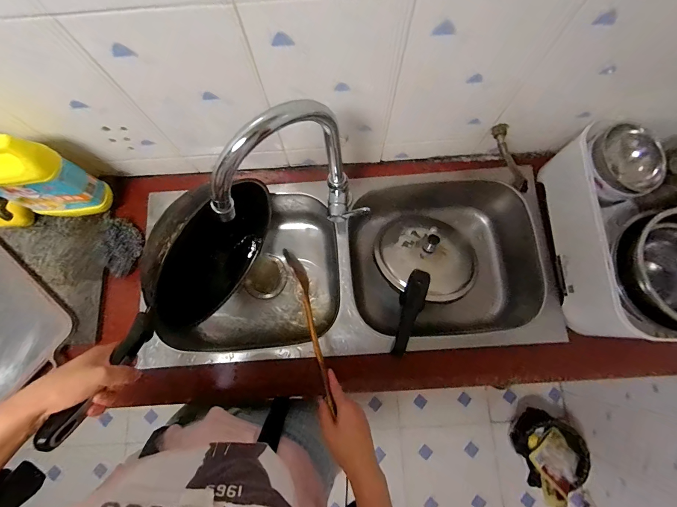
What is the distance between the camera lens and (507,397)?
1333mm

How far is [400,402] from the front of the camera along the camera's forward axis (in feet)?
4.427

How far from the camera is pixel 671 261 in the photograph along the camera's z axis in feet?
1.864

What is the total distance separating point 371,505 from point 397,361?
0.809ft

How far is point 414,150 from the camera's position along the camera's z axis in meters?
0.661

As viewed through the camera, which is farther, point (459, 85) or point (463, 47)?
point (459, 85)

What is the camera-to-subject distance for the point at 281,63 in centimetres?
43.2

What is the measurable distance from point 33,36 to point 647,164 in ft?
2.972

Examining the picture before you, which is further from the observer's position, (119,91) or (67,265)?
(67,265)

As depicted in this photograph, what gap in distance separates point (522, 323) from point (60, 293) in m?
0.924

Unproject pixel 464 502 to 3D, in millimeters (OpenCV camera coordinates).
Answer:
(502, 991, 1268)

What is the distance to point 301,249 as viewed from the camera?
817 millimetres

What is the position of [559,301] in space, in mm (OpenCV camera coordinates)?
(421, 92, 607)

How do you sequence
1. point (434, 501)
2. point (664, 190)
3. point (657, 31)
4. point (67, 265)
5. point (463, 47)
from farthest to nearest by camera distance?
point (434, 501) → point (67, 265) → point (664, 190) → point (657, 31) → point (463, 47)

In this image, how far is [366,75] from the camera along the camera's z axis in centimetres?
46.4

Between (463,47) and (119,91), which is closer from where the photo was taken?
(463,47)

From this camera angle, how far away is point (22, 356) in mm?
593

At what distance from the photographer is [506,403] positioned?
4.346ft

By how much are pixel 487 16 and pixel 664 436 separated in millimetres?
1245

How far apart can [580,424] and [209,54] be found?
1633 mm

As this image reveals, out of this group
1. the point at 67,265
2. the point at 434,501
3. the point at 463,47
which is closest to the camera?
the point at 463,47

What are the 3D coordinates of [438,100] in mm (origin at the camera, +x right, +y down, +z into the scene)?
(164, -250, 523)

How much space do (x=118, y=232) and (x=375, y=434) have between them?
1.225m
